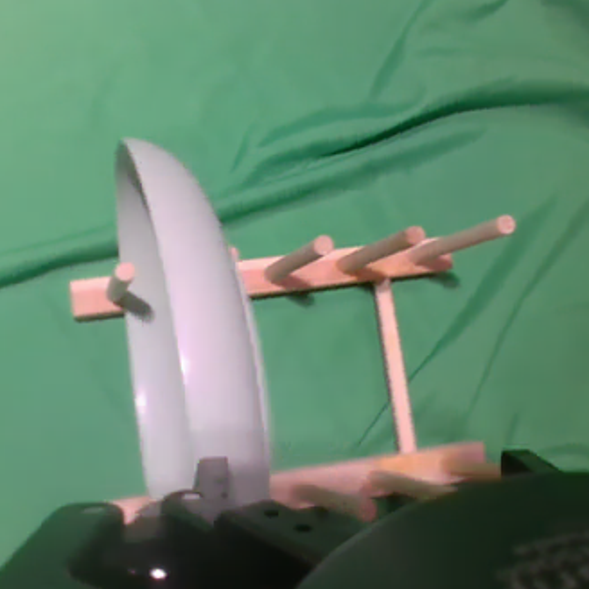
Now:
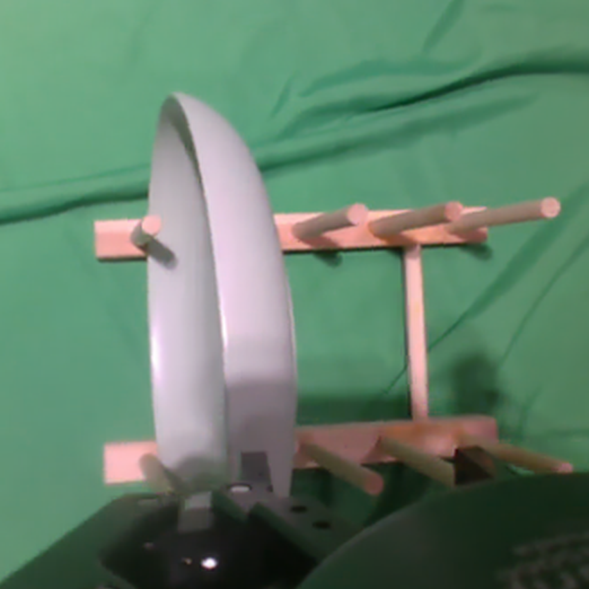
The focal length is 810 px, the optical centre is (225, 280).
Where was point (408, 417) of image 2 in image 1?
[396, 449]
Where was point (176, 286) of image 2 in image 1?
[155, 338]
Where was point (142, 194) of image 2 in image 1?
[115, 250]
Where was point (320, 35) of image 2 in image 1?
[272, 88]
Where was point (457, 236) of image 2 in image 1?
[422, 266]
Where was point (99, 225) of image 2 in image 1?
[75, 285]
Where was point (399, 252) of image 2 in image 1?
[369, 287]
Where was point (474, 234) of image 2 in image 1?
[439, 262]
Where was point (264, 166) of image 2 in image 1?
[229, 213]
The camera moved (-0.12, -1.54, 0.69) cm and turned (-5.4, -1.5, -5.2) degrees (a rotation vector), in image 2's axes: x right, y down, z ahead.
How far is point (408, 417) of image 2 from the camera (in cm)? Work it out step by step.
In image 1: (396, 449)
Lens distortion: small
Without the rotation = (396, 449) rotated by (5.4, 1.5, 5.2) degrees = (403, 387)
Parallax in y = 387 − 417 = -30 px
Pixels from centre = 387 − 280 = 107 px
Depth = (focal length × move down − pixels from centre × move ahead) / parallax = (810 × (-1.54) − 107 × 0.69) / (-30) = (-1247.4 − 73.83) / (-30) = -1321.23 / (-30) = 44.0 cm
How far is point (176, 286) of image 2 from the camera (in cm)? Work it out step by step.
In image 1: (155, 338)
Lens distortion: small
Without the rotation = (155, 338) rotated by (5.4, 1.5, 5.2) degrees = (175, 256)
Parallax in y = 256 − 286 = -30 px
Pixels from centre = 256 − 280 = -24 px
Depth = (focal length × move down − pixels from centre × move ahead) / parallax = (810 × (-1.54) − (-24) × 0.69) / (-30) = (-1247.4 − (-16.56)) / (-30) = -1230.84 / (-30) = 41.0 cm
